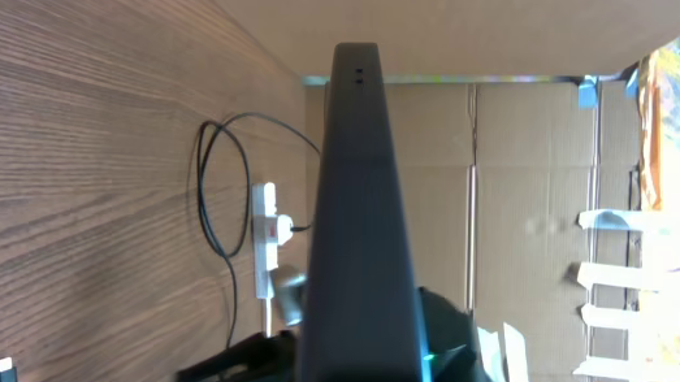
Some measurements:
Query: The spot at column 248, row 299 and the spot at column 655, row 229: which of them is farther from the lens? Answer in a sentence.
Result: The spot at column 655, row 229 is the farther one.
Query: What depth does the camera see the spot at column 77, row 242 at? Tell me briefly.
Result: About 13.9 inches from the camera.
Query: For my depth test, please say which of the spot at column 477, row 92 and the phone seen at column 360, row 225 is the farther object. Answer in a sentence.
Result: That's the spot at column 477, row 92.
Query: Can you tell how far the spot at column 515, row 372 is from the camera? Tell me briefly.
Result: Estimated at 42.8 inches.
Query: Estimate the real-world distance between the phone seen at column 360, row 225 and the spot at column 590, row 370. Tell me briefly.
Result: About 50.2 inches, straight-line.
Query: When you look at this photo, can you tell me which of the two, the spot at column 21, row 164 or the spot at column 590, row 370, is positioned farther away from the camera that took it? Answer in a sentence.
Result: The spot at column 590, row 370, it's more distant.
